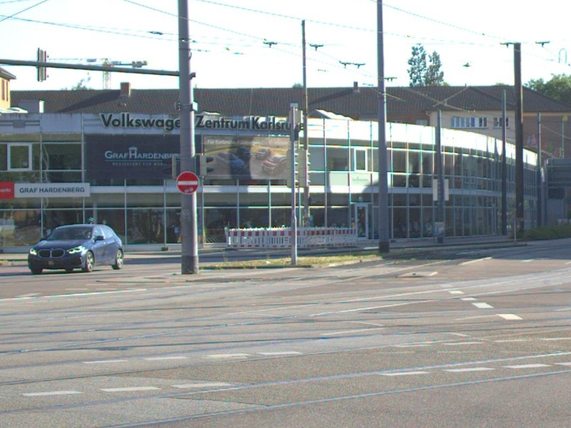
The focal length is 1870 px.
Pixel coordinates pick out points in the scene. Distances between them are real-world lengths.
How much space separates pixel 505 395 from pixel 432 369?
2.96 metres

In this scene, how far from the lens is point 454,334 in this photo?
77.7 feet

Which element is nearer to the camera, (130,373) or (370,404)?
(370,404)

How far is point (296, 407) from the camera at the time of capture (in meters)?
14.9

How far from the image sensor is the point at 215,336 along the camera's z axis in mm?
23714

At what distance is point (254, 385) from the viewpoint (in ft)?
55.9

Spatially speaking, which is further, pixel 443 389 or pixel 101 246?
pixel 101 246

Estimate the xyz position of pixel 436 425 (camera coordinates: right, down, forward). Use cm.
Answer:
(112, 156, 1382)

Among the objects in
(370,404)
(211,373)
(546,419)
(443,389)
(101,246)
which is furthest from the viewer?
(101,246)

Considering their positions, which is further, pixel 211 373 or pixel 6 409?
pixel 211 373

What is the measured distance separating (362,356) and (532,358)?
1.86 metres

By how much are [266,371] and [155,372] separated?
115 cm

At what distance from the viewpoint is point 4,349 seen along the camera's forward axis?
2177 cm

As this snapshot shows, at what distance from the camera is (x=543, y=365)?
61.3 feet

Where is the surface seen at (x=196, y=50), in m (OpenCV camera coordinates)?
(-2.36, -4.33, 49.88)

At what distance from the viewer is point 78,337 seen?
24081mm

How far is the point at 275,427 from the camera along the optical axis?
1364cm

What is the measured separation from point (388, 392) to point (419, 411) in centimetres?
117

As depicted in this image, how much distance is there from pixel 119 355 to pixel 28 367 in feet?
5.34

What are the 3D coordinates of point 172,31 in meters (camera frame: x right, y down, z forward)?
(-2.74, -4.42, 45.96)

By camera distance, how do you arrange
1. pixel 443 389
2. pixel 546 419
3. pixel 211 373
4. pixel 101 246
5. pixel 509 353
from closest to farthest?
pixel 546 419 < pixel 443 389 < pixel 211 373 < pixel 509 353 < pixel 101 246

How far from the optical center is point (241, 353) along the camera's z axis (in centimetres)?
2066

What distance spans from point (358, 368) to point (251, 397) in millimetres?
3031
